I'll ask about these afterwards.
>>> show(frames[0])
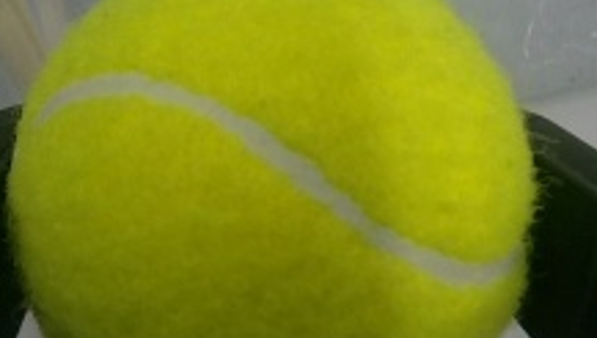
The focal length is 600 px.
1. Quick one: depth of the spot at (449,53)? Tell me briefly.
I'd estimate 0.071 m.
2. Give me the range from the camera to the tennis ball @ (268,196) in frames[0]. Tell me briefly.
Around 0.061 m.
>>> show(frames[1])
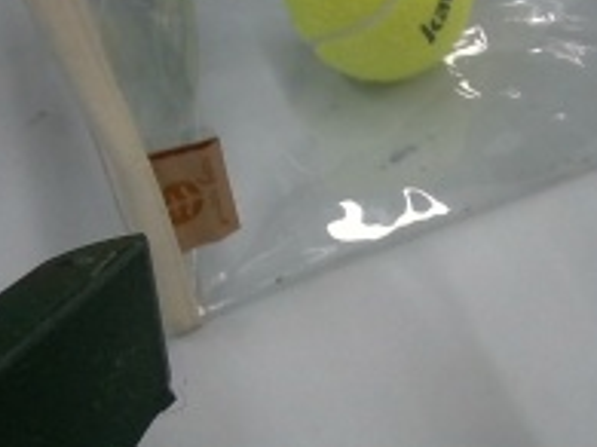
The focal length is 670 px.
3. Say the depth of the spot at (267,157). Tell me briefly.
It's roughly 0.246 m from the lens.
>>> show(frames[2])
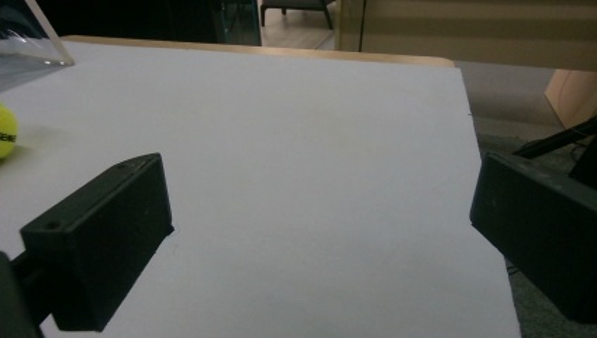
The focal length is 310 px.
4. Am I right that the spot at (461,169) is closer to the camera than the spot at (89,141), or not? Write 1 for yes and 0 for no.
1
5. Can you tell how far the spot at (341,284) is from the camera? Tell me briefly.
Estimated at 0.153 m.
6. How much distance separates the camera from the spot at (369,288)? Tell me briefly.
Roughly 0.151 m from the viewpoint.
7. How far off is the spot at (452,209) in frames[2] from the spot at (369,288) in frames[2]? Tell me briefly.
My estimate is 0.078 m.
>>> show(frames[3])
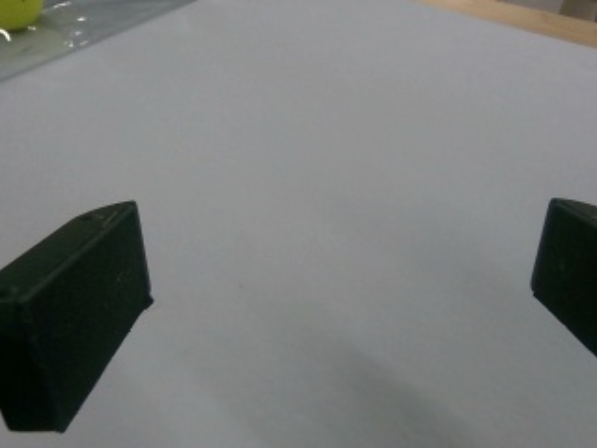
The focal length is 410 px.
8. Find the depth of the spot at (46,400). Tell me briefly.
Roughly 0.061 m.
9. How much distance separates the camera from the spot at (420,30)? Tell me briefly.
About 0.322 m.
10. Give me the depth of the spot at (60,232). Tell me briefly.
The spot at (60,232) sits about 0.076 m away.
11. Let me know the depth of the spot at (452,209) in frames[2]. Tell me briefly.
It's 0.187 m away.
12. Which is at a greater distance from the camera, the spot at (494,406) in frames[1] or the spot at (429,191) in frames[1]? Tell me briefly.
The spot at (429,191) in frames[1] is deeper.
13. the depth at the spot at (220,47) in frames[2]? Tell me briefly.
Roughly 0.553 m.
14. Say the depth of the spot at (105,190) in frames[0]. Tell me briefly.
It's 0.063 m away.
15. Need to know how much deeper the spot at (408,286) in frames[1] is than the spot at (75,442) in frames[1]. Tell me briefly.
by 0.124 m
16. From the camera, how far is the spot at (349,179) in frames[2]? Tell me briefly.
0.215 m, roughly.
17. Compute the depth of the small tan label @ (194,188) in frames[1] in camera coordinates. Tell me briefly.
Around 0.175 m.
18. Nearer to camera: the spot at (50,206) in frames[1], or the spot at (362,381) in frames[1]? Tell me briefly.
The spot at (362,381) in frames[1].
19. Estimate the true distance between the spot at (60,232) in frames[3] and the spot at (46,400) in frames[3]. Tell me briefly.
roughly 0.030 m
